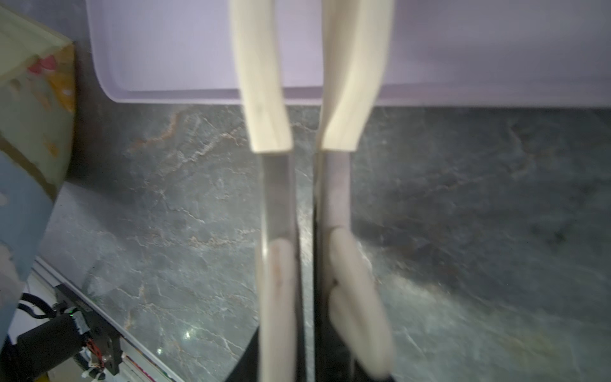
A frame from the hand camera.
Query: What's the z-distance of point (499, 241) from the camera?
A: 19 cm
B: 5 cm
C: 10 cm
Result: C: 10 cm
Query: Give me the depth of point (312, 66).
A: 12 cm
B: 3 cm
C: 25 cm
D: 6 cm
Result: A: 12 cm
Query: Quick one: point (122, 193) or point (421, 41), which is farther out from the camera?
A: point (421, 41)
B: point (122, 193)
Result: B: point (122, 193)
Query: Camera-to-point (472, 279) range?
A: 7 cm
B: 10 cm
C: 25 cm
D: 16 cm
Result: B: 10 cm
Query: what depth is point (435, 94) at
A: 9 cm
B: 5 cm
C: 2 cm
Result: A: 9 cm
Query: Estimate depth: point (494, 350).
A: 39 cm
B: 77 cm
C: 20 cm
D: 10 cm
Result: D: 10 cm
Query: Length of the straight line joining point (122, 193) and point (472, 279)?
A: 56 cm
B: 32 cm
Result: B: 32 cm
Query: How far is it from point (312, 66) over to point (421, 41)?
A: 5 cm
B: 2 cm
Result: A: 5 cm
